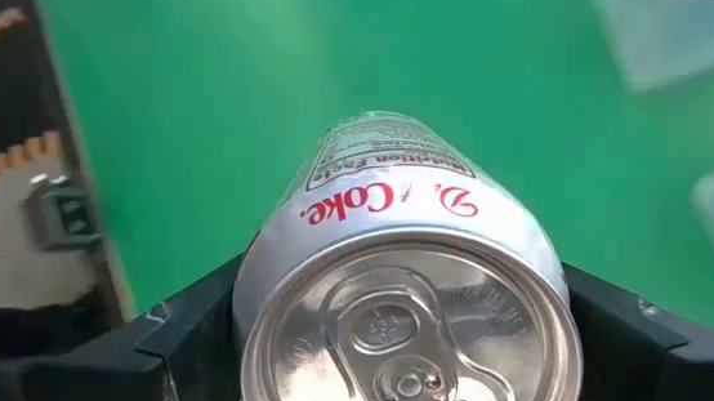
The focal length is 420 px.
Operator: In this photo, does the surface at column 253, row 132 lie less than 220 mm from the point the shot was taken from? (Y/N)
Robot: N
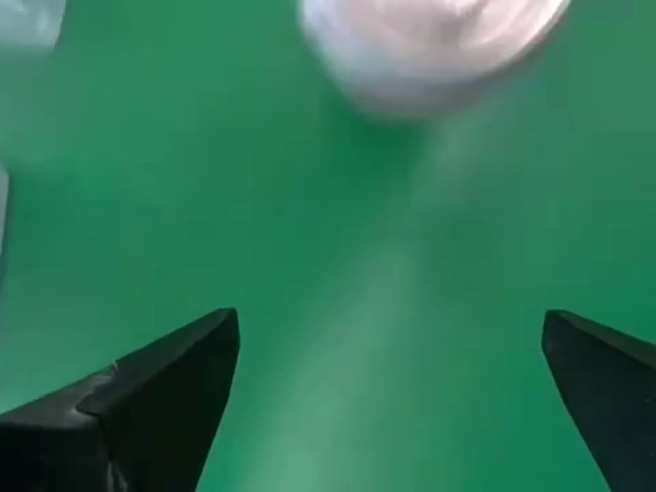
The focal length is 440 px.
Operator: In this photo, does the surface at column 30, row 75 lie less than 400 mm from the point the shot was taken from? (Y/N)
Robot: Y
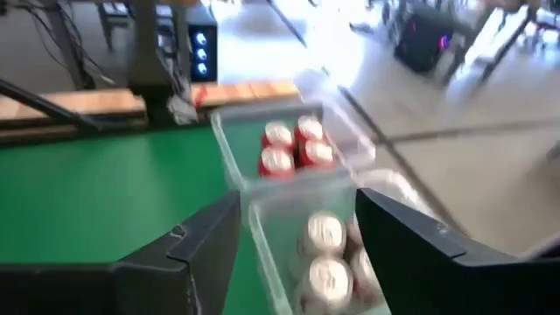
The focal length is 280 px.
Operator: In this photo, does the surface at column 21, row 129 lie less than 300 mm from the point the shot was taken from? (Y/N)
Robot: N
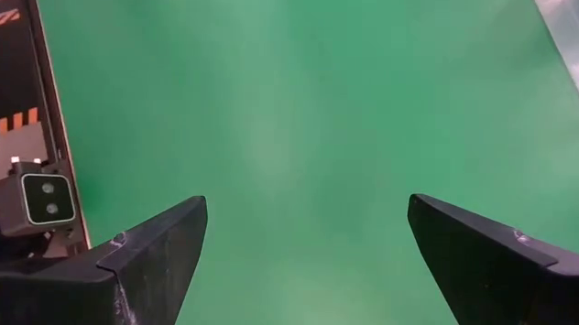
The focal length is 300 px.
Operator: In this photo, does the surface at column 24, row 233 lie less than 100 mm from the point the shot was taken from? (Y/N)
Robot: N
